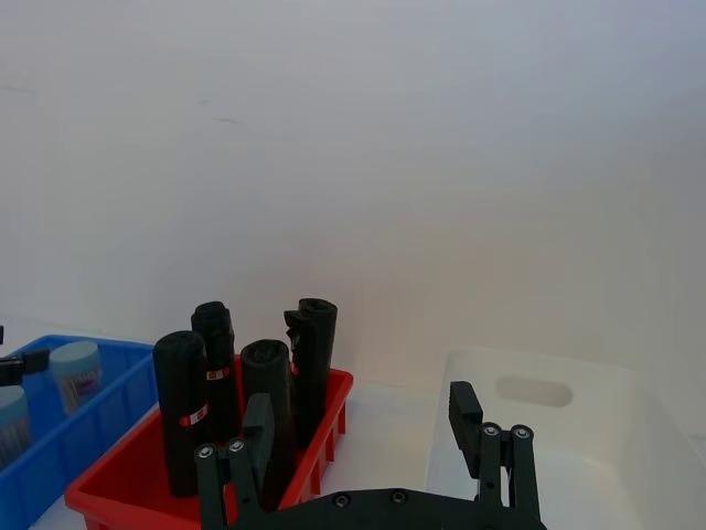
the point at (321, 374) compared to the point at (93, 332), nearer:
the point at (321, 374)
depth at the point at (373, 444):
0.499 m
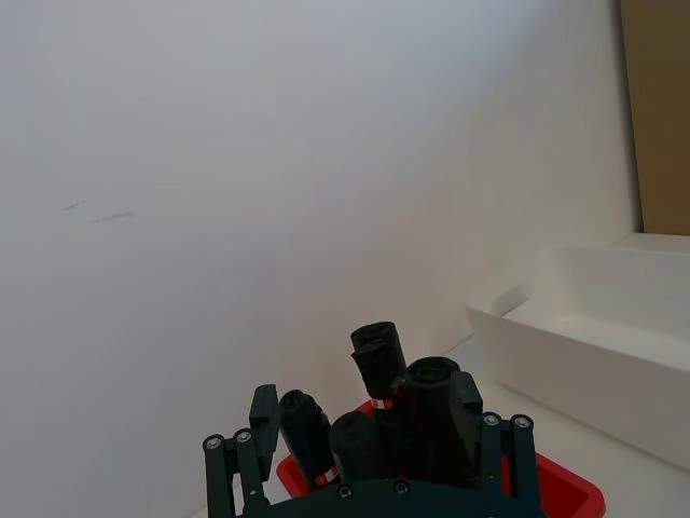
the point at (527, 259) compared to the point at (115, 478), nearer:
the point at (115, 478)
depth at the point at (457, 455):
0.334 m
